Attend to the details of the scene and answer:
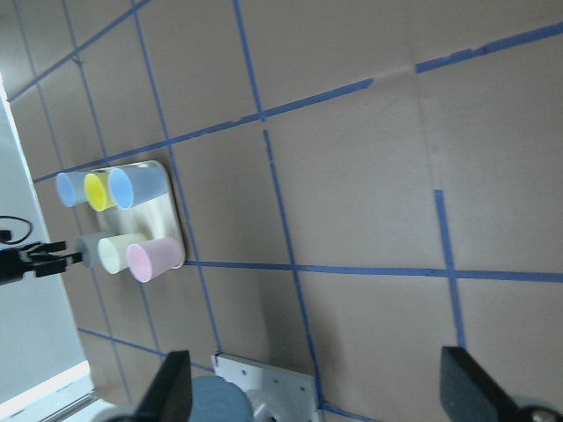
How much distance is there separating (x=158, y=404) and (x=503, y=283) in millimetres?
438

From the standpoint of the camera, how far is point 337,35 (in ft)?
1.63

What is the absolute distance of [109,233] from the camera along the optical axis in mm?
984

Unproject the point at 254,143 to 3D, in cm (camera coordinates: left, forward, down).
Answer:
(4.2, 62.8, -10.4)

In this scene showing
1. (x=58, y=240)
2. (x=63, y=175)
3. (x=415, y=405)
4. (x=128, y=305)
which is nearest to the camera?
(x=415, y=405)

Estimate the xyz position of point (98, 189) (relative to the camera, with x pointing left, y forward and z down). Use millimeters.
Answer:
(360, 806, -42)

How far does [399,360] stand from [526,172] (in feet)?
0.99

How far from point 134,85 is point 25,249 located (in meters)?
0.44

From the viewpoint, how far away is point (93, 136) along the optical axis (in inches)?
36.44

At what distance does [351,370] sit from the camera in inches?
24.45

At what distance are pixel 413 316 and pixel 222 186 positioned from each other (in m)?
0.37

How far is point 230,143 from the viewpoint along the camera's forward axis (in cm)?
65.9

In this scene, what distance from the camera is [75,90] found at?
0.92 meters

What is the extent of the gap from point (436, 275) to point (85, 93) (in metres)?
0.81

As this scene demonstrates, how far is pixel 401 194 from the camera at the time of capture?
498mm

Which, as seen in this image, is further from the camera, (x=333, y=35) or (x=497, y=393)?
(x=333, y=35)

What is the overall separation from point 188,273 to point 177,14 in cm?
47.4

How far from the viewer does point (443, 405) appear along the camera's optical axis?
14.4 centimetres

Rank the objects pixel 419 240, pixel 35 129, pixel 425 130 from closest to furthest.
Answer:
pixel 425 130 < pixel 419 240 < pixel 35 129

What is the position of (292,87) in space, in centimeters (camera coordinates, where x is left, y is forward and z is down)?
(-1.4, 55.9, -16.8)

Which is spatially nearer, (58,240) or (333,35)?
(333,35)

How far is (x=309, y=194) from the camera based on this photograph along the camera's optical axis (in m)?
0.58

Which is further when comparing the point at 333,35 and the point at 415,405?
the point at 415,405
